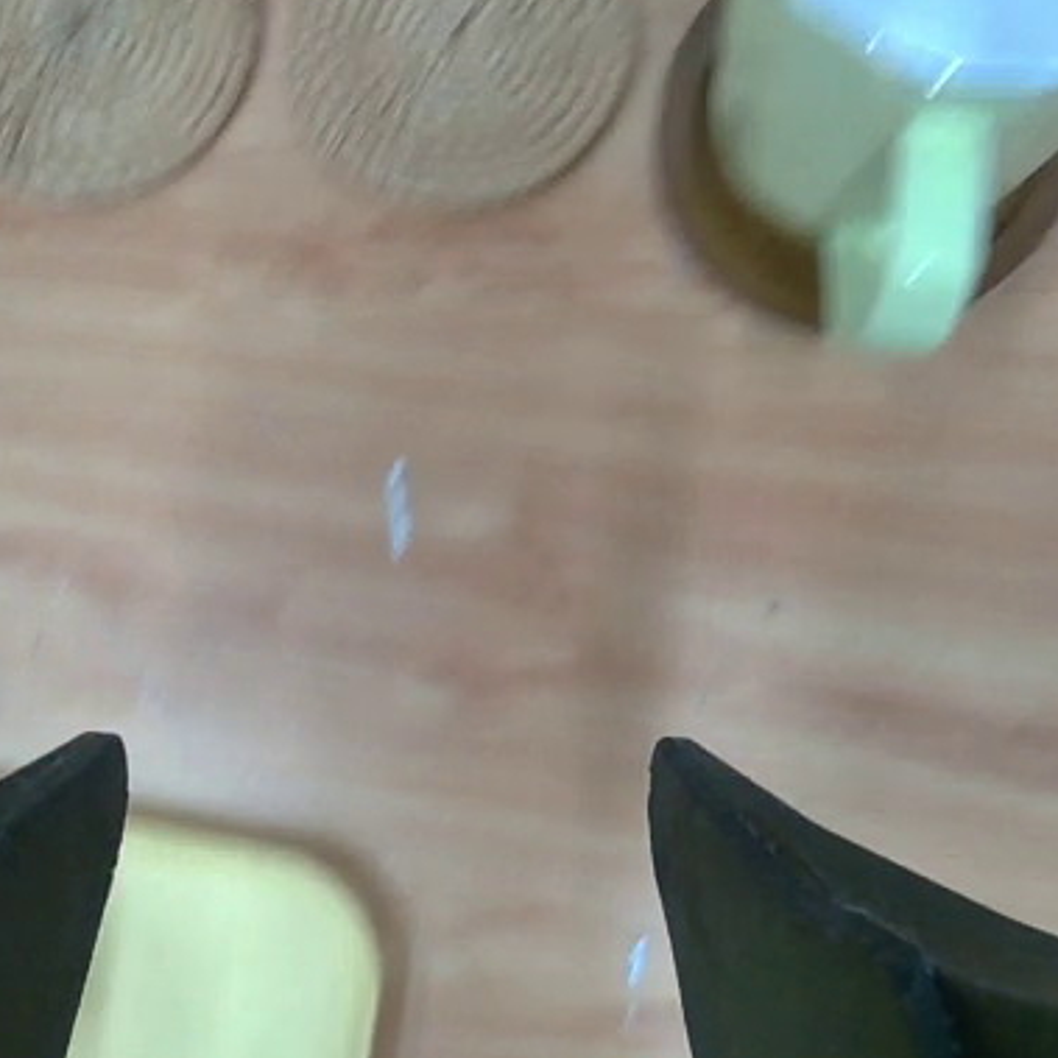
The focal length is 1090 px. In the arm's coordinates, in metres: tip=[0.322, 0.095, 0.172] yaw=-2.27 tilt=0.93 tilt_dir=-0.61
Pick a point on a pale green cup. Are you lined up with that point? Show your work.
Pale green cup: pixel (886, 73)
Going straight down, the gripper lands at: (478, 727)
Error right in the picture ≈ 0.081 m
Error up in the picture ≈ 0.115 m
Picture right, in the arm's axes = (cos(yaw), sin(yaw)) = (cos(-2.27), sin(-2.27)) = (-0.644, -0.765)
Picture up, in the arm's axes = (-sin(yaw), cos(yaw)) = (0.765, -0.644)
Move = error right · picture right + error up · picture up = 0.081 · (-0.644, -0.765) + 0.115 · (0.765, -0.644) = (0.036, -0.136) m
New position = tip + move = (0.322, 0.095) + (0.036, -0.136) = (0.358, -0.041) m
Length of the move = √(0.036² + (-0.136)²) = 0.141 m
Lined up (within 0.02 m)? 0.141 ≥ 0.02, so no
